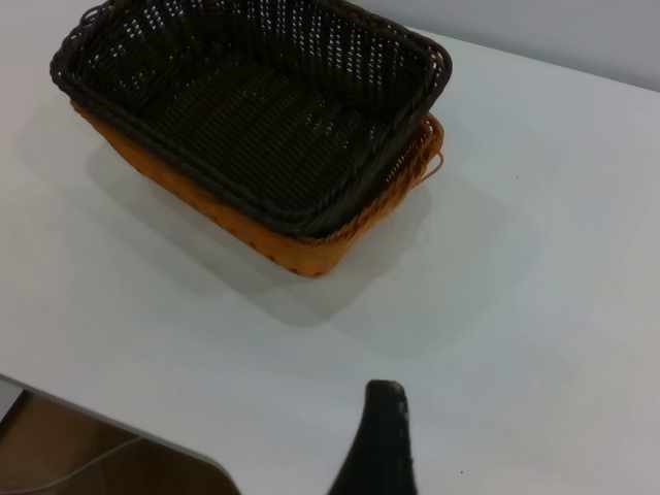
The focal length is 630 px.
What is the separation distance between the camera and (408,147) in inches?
21.85

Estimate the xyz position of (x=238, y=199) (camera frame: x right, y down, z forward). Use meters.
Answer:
(-0.063, -0.039, 0.457)

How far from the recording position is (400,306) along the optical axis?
0.555 m

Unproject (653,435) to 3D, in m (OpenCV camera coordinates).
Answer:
(0.257, 0.143, 0.495)

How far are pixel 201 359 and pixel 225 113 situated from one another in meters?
0.235

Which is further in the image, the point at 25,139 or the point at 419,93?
the point at 25,139

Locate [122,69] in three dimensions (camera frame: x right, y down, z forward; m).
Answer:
(-0.186, -0.169, 0.582)

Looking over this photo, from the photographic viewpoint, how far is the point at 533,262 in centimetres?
58.6

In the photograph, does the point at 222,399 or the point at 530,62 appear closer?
the point at 222,399

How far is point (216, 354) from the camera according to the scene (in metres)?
0.525

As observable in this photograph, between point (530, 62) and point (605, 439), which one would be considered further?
point (530, 62)

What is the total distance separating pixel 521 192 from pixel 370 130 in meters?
0.171

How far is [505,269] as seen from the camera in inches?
22.83

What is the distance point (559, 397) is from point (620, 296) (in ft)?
0.400

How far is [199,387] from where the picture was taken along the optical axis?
50.9cm

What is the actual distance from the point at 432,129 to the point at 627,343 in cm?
25.0

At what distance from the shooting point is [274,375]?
51.6 cm

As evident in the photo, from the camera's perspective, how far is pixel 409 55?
0.501 metres

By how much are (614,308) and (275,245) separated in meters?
0.306

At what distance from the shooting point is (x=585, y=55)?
74.7 cm

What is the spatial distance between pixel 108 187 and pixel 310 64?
9.12 inches
